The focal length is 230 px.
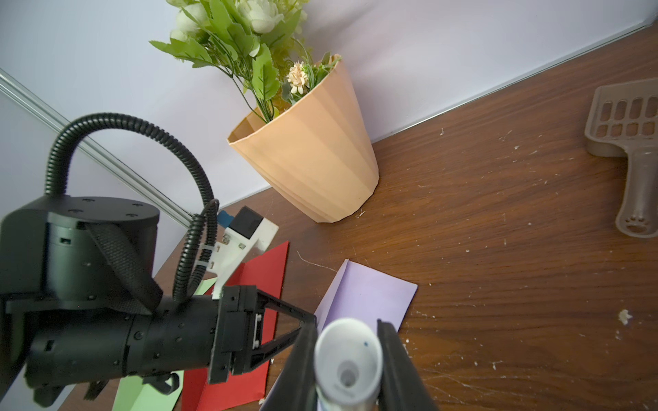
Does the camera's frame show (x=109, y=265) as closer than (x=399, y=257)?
Yes

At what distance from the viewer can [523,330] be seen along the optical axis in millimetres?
202

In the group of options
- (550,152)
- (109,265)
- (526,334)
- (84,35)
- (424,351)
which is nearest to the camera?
(109,265)

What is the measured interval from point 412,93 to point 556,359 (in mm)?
420

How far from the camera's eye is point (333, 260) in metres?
0.36

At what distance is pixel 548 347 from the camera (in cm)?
18.6

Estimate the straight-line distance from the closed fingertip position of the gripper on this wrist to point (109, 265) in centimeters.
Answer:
17.5

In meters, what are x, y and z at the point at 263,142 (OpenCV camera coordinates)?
(-0.092, -0.074, 0.281)

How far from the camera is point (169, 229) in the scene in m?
0.77

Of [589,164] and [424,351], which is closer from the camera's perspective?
[424,351]

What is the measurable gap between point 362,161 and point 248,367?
0.926ft

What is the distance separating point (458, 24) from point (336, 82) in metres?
0.26

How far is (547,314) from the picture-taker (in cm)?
20.1

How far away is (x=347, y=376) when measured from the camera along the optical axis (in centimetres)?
7.2

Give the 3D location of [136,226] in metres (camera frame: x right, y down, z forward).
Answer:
(-0.148, 0.013, 0.166)

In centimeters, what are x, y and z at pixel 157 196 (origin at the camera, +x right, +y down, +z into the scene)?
(-60.2, -3.3, 75.3)

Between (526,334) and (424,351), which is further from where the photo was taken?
(424,351)

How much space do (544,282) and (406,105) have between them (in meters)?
0.36

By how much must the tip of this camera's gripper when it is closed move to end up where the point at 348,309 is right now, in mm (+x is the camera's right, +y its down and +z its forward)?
(12, 74, 202)

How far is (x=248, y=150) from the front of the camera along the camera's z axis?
29.1cm

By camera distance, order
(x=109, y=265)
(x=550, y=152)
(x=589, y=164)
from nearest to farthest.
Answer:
(x=109, y=265) → (x=589, y=164) → (x=550, y=152)

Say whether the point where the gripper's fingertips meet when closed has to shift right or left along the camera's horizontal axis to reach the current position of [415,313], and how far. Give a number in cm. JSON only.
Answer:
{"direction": "right", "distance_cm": 8.6}

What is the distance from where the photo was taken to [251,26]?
288 millimetres

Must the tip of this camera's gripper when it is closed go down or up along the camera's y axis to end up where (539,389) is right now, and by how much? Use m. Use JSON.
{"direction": "down", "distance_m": 0.079}

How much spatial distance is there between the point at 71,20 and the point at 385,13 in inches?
24.69

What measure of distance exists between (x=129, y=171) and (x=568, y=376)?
1.00 m

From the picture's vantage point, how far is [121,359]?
0.558 ft
